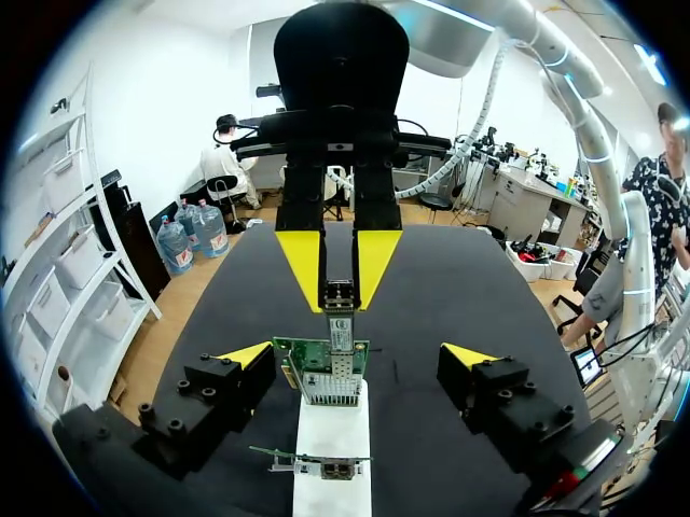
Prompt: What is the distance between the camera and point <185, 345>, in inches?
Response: About 10.7 in from the camera.

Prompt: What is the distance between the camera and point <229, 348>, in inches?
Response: About 11.1 in from the camera.

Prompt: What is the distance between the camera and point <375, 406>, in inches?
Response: About 9.2 in from the camera.

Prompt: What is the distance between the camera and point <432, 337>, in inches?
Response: About 12.4 in from the camera.

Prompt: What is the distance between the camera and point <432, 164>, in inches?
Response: About 91.5 in from the camera.

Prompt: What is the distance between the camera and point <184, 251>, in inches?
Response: About 58.0 in from the camera.

